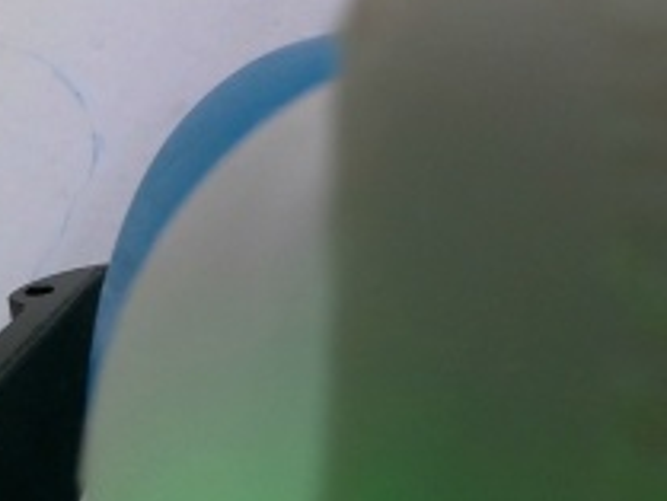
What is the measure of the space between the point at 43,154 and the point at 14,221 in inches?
0.92

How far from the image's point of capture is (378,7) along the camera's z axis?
0.22 meters

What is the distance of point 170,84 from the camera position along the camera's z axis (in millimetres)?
228

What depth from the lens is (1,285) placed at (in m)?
0.21

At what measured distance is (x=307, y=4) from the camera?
23.4cm

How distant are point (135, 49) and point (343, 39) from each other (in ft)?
0.22

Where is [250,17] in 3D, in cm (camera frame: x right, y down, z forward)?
(-2.8, -7.7, 23.4)

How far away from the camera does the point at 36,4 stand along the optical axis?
234 millimetres

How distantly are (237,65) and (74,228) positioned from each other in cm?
7.4

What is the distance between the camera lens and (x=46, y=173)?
8.73 inches

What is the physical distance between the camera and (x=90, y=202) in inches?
8.66

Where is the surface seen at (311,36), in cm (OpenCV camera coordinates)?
(-0.7, -7.0, 23.2)

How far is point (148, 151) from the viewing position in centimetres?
22.4

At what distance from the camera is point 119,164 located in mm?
223

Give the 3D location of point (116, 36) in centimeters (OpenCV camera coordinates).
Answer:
(-7.2, -7.0, 23.2)
